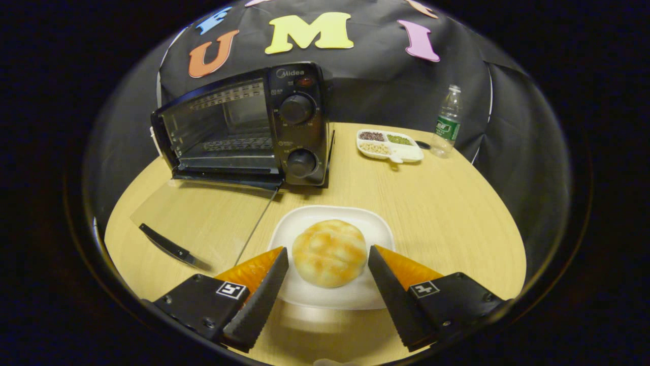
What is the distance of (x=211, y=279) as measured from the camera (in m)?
0.066

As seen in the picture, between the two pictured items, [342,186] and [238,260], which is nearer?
[238,260]

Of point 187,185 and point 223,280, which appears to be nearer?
point 223,280

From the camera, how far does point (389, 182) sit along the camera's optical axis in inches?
11.04

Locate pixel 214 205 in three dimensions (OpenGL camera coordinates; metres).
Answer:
(-0.200, -0.037, -0.240)

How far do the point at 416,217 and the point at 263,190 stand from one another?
25.5 centimetres

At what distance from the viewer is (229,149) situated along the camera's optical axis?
314 mm

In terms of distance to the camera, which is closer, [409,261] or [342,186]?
[409,261]

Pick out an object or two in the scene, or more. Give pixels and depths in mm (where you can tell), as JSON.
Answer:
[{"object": "clear water bottle", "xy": [447, 122]}, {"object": "black electric oven", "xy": [244, 127]}, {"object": "white plate", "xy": [304, 297], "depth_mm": 126}, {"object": "handle", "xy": [170, 246]}, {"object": "table", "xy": [447, 213], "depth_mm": 213}, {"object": "golden bun", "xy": [330, 252]}]

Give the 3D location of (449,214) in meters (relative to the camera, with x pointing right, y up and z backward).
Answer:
(0.212, -0.054, -0.210)

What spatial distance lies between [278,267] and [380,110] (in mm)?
639

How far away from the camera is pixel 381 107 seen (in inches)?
20.66

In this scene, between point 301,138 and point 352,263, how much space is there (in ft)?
0.566

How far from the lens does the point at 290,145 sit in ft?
0.680

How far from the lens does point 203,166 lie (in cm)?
25.2

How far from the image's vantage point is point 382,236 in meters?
0.190

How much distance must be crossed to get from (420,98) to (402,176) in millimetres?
472

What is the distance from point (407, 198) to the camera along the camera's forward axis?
24.7cm
